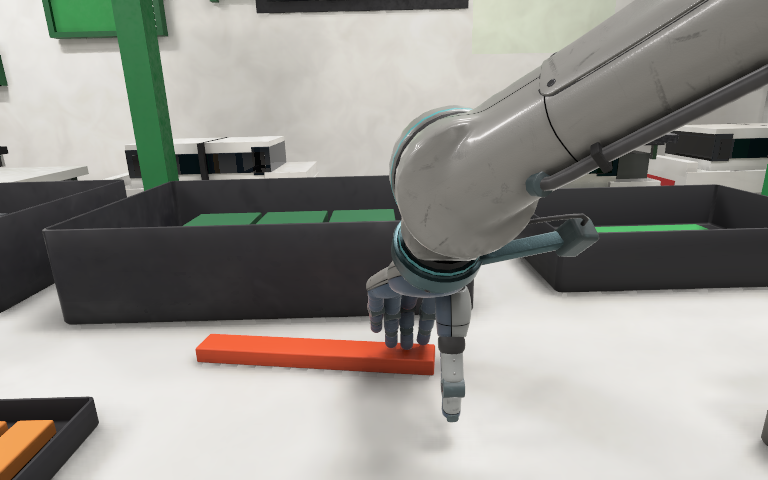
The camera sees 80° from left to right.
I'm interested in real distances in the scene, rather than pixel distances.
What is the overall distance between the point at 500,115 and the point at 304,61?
202.22 inches

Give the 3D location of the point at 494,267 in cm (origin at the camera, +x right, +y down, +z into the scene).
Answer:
(18.6, 4.6, 77.4)

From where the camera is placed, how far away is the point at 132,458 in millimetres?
370

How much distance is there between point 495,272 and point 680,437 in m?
0.39

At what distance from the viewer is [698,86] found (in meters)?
0.18

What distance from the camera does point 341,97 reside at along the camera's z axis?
503.7 cm

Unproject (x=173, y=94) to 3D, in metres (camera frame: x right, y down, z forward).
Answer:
(-2.288, -1.581, 5.002)

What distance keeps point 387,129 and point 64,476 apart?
5001 mm

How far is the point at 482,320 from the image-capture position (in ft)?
1.93

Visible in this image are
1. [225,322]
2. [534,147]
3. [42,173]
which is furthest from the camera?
[42,173]

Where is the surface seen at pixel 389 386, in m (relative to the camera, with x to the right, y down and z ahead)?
(0.005, 0.145, 0.456)

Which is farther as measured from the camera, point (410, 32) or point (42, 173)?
point (410, 32)

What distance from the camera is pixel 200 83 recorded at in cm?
497.4

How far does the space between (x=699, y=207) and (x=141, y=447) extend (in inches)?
42.55

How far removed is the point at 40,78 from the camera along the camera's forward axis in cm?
493.5

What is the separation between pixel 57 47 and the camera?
485.1cm

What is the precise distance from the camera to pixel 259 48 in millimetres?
4884

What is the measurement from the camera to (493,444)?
37.5 cm

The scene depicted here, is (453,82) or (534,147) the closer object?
(534,147)

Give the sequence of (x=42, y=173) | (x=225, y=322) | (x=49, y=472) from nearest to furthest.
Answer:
(x=49, y=472)
(x=225, y=322)
(x=42, y=173)

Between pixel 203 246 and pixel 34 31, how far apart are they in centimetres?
586.7

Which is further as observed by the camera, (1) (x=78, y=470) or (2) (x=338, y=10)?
(2) (x=338, y=10)

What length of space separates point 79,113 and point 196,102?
129.3 centimetres
